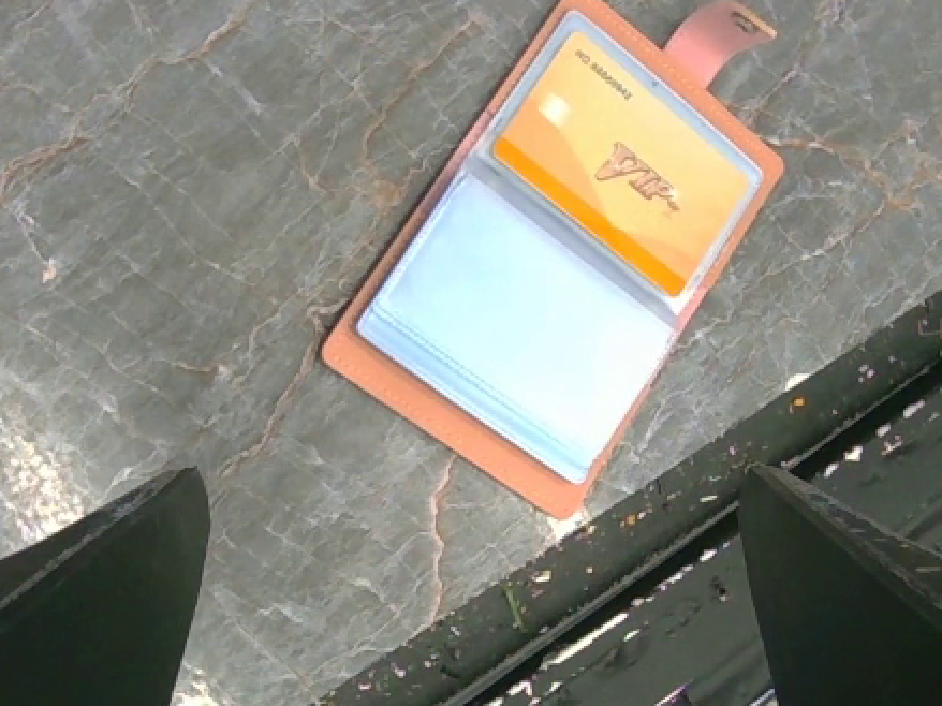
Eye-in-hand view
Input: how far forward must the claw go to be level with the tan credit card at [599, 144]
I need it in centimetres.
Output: 18.5
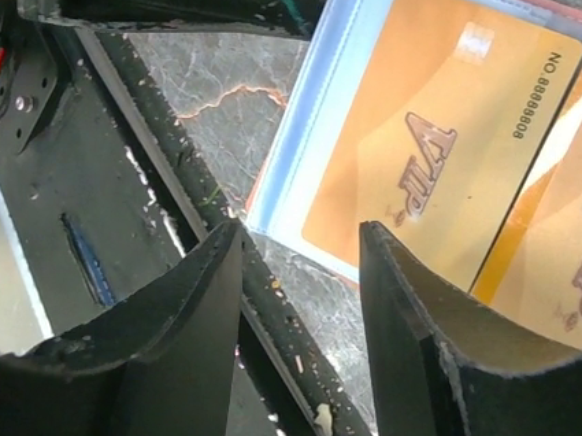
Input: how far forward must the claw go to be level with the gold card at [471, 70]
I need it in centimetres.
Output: 4.4
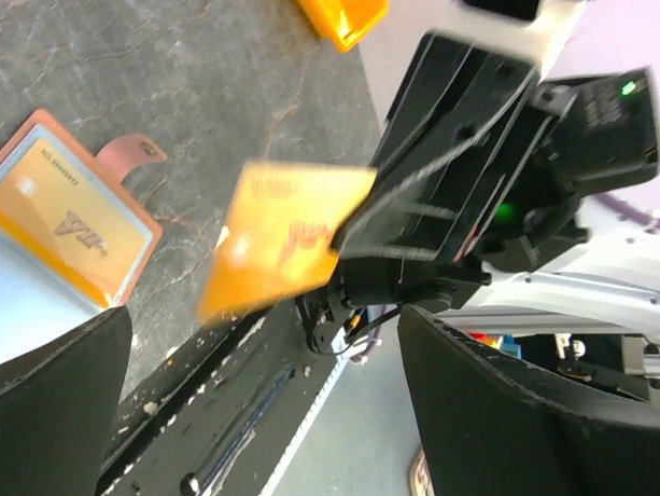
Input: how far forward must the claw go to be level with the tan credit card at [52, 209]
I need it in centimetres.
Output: 9.6
